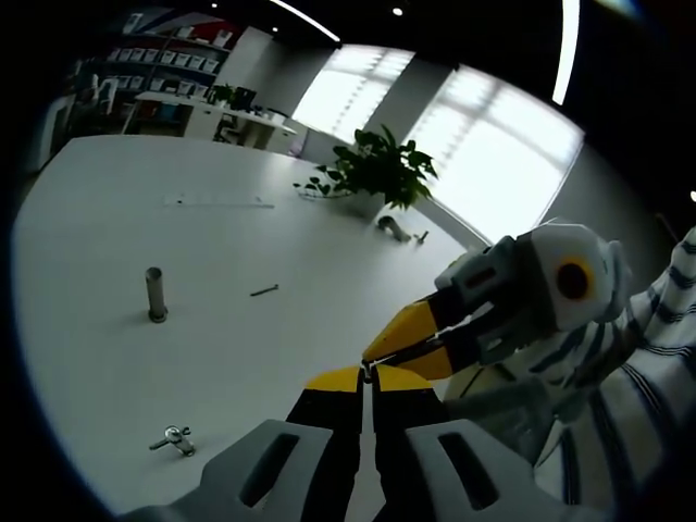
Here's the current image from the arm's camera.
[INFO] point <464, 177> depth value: 2.18 meters
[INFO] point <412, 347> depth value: 0.13 meters
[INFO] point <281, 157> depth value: 1.03 meters
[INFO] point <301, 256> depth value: 0.45 meters
